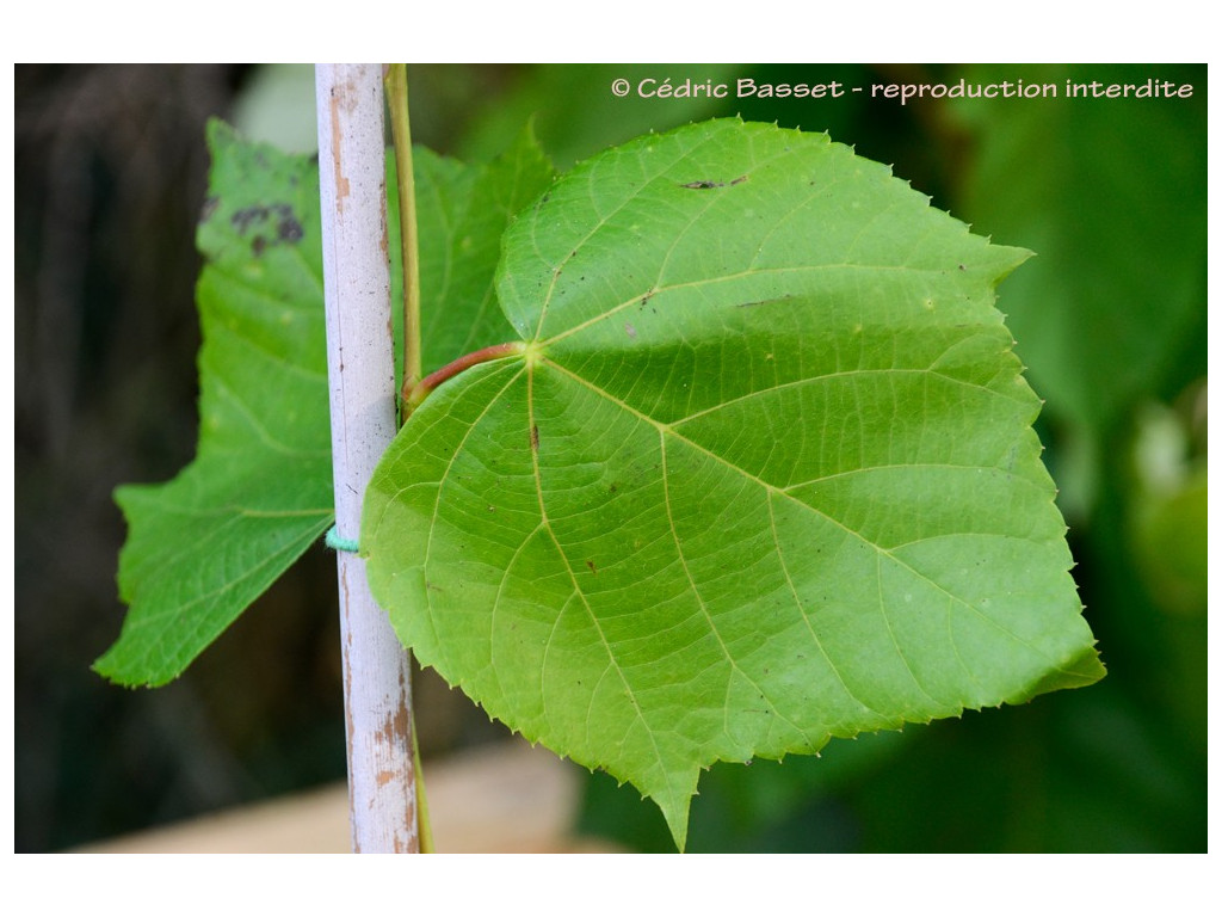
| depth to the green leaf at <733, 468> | 33.9 cm |
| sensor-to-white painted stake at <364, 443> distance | 34.5 cm |
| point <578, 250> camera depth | 34.2 cm |
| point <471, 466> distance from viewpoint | 34.0 cm |
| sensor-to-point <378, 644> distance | 35.3 cm |
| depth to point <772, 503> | 34.0 cm |
